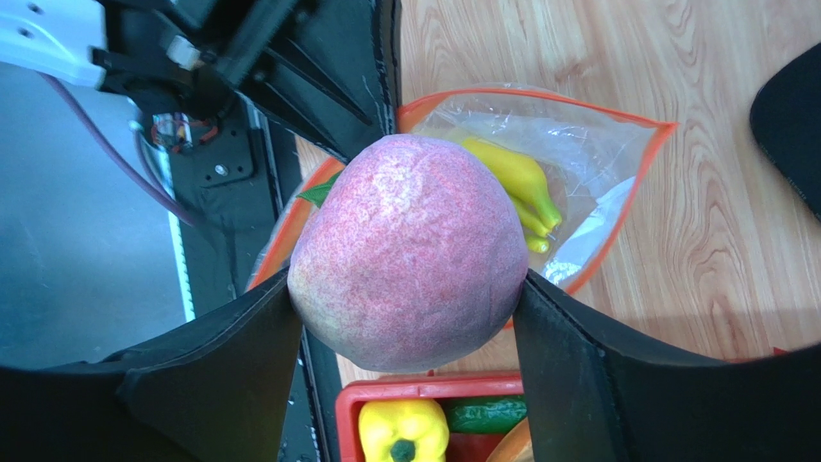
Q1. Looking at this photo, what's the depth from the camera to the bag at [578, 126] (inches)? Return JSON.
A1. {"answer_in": 15.1}

